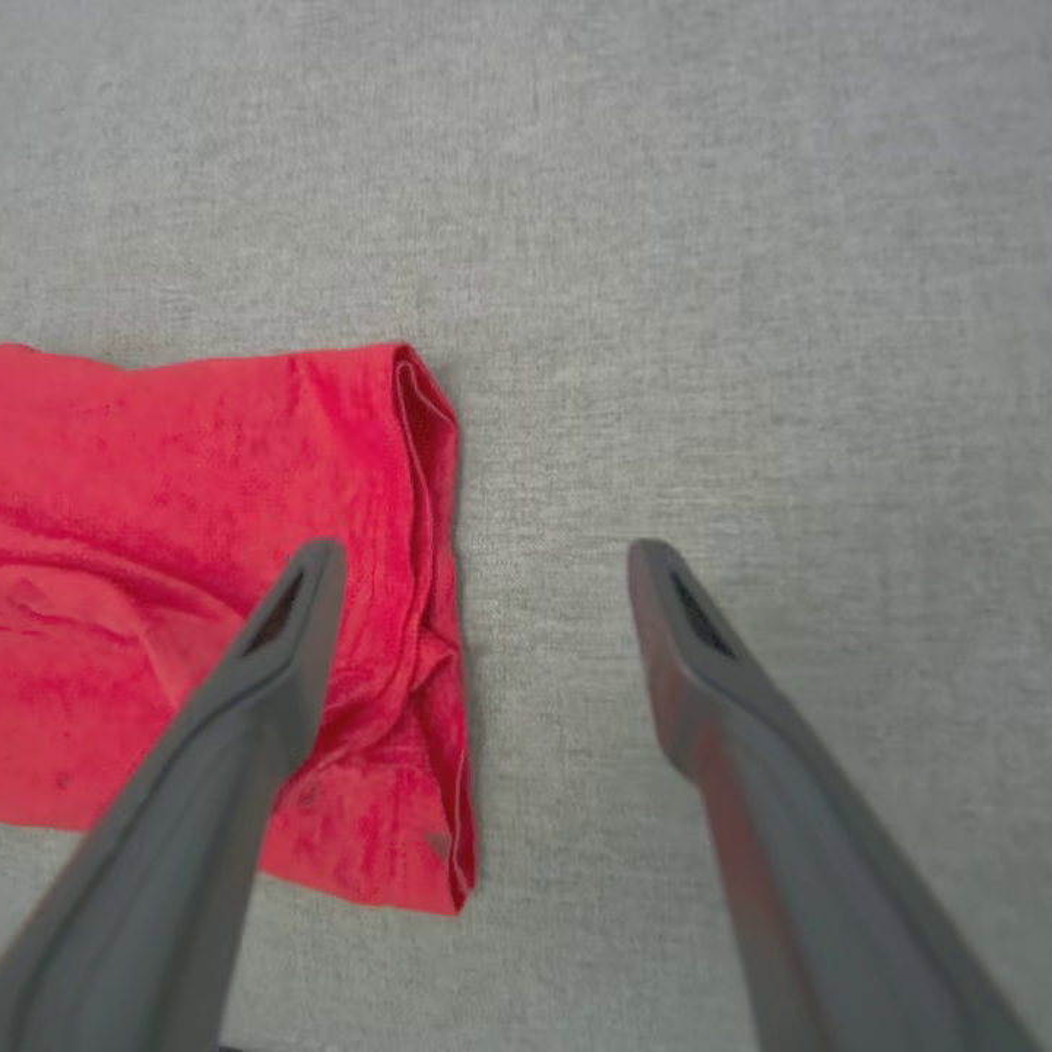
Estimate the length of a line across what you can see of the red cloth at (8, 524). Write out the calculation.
True size ≈ 14.1 cm
Edges: (5, 820), (11, 345)
Apparent size = √((11 − 5)² + (820 − 345)²) = 475 px
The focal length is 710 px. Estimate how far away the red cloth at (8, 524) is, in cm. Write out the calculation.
Distance = focal length × true size ÷ apparent size = 710 × 14.1 ÷ 475 = 21.1 cm
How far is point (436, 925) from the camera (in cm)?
17.1
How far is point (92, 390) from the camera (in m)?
0.20
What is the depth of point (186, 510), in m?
0.20
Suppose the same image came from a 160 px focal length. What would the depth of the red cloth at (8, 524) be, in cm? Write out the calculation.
Distance = focal length × true size ÷ apparent size = 160 × 14.1 ÷ 475 = 4.7 cm
